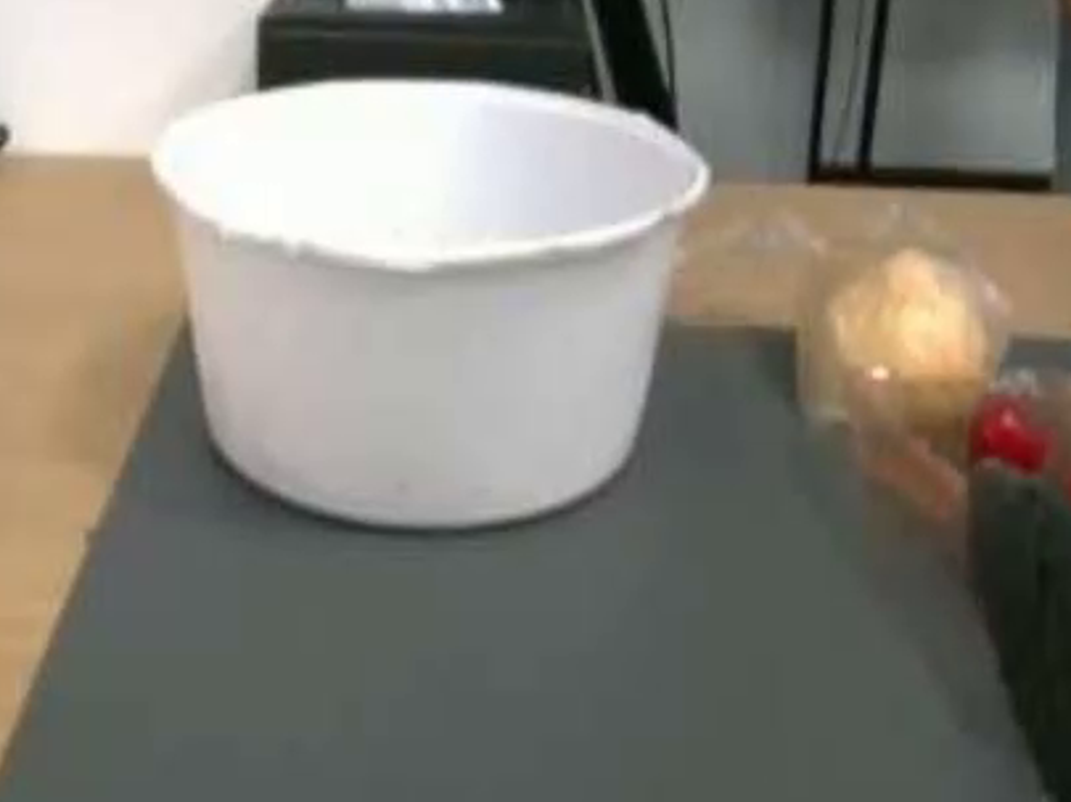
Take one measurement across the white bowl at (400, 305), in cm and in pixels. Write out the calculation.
Actual size ~ 18.1 cm
Opposite edges: (191, 305), (662, 305)
Size in the image = 662 - 191 = 471 px
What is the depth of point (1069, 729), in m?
0.110
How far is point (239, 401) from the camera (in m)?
0.498
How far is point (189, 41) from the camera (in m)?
0.901
